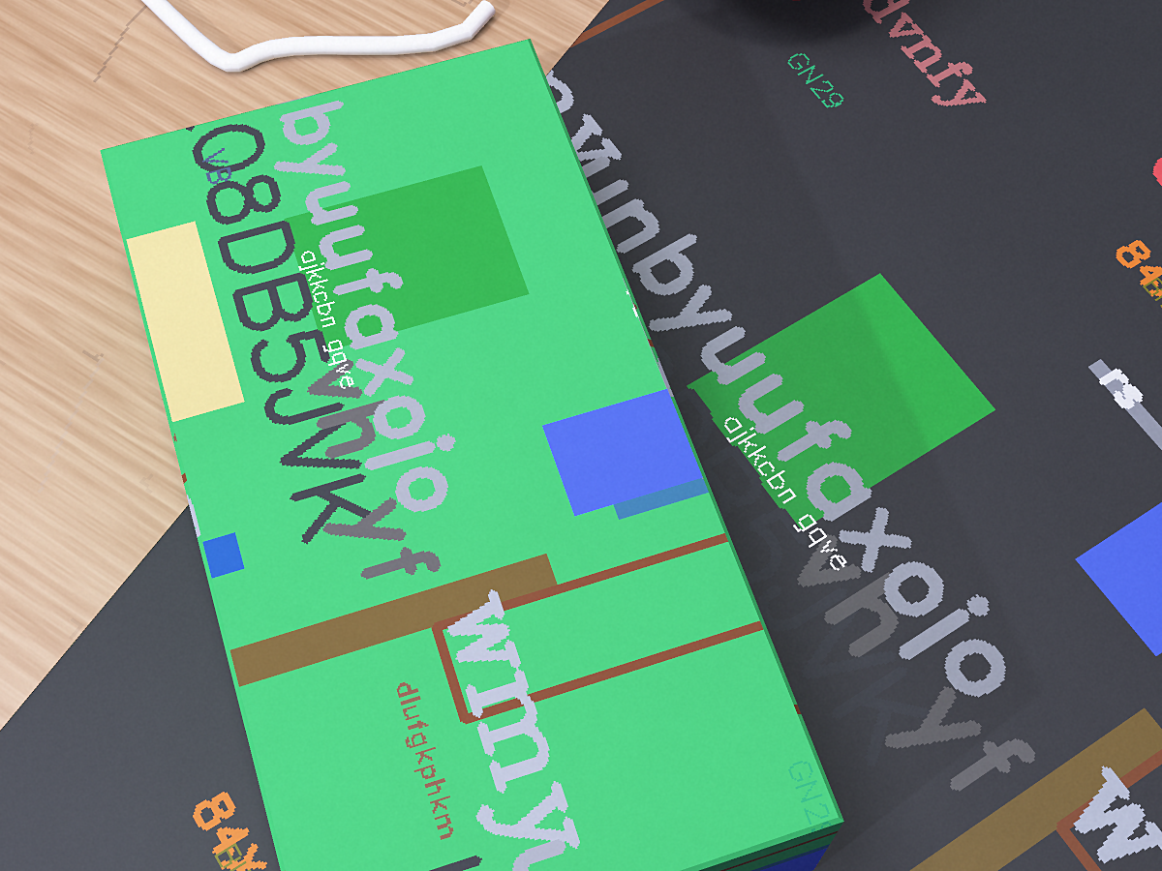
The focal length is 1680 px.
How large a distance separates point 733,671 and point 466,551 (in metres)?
0.051

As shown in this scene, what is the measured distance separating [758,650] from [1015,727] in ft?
0.221

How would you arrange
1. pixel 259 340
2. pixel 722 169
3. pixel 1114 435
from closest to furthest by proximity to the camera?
pixel 259 340 < pixel 1114 435 < pixel 722 169

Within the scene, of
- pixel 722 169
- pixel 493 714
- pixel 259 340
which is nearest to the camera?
pixel 493 714

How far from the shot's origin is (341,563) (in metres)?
0.295

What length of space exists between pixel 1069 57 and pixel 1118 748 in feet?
0.545

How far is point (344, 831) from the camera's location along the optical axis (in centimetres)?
27.4

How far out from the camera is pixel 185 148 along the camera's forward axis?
0.333m

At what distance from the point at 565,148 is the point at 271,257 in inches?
2.43

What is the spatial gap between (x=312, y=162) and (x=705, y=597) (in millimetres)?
118

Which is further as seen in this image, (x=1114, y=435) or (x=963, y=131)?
(x=963, y=131)

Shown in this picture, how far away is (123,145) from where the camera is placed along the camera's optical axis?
1.094 feet

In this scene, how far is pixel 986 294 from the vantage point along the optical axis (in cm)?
36.7

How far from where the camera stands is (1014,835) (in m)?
0.315

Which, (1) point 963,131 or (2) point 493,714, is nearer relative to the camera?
(2) point 493,714

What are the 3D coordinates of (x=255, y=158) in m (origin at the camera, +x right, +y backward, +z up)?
(-0.064, -0.332, 0.055)

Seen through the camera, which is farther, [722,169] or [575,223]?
[722,169]

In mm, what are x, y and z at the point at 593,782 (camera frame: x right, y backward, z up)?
(2, -278, -57)

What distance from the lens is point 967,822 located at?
31.6 centimetres

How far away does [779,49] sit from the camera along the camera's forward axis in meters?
0.396

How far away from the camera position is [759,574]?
33.8 cm

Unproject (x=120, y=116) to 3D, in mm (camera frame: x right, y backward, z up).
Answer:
(-106, -386, 73)
